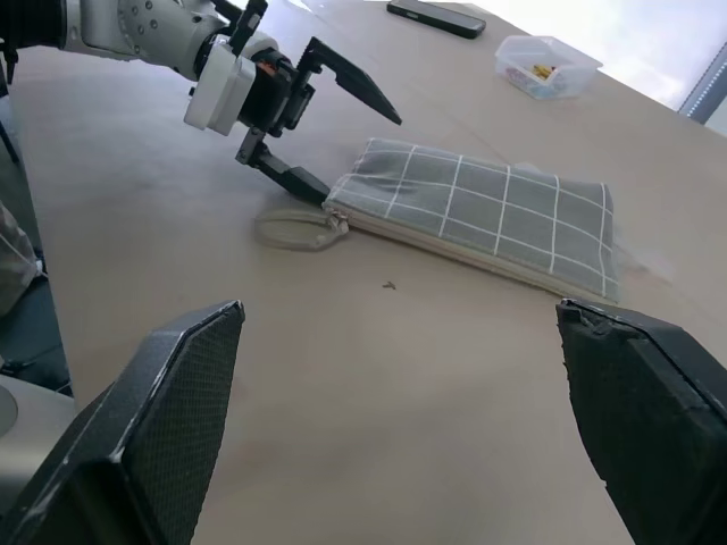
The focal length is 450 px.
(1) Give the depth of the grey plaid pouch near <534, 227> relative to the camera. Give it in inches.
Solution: 13.0in
